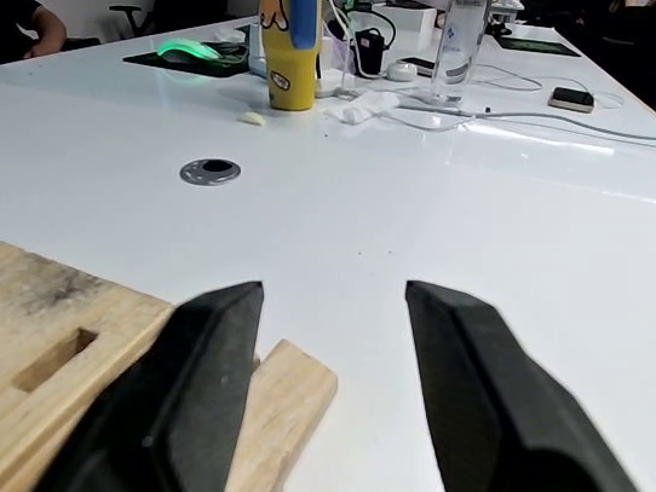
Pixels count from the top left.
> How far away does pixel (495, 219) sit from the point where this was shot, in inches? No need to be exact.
13 inches
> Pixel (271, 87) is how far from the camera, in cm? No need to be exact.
58 centimetres
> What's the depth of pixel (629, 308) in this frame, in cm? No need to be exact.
25 centimetres
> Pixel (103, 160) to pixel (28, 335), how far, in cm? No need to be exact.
28 centimetres
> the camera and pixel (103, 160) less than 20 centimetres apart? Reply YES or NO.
NO
